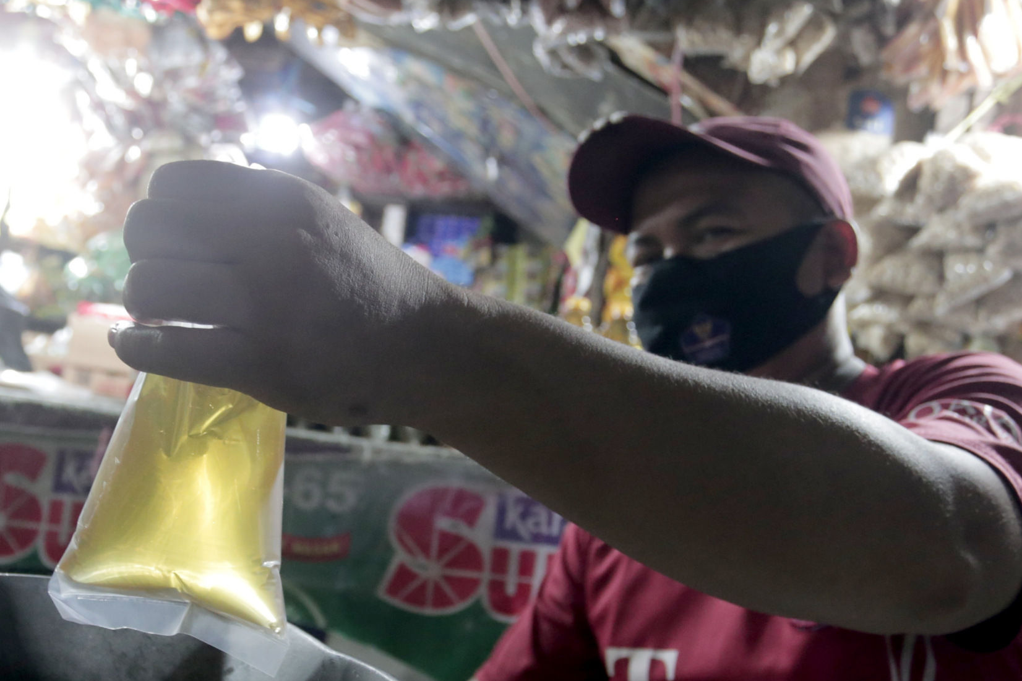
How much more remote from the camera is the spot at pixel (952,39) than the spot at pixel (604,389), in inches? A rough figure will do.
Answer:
31 in
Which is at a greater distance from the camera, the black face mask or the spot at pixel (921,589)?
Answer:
the black face mask
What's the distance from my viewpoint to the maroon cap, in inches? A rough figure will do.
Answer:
36 in
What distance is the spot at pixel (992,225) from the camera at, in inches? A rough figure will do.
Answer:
49 in
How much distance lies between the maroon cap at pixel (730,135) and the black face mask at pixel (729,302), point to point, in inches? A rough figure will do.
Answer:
6 in
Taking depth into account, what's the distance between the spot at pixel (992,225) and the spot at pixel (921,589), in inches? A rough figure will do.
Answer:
33 in
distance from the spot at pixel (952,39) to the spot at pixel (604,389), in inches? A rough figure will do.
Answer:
40 in
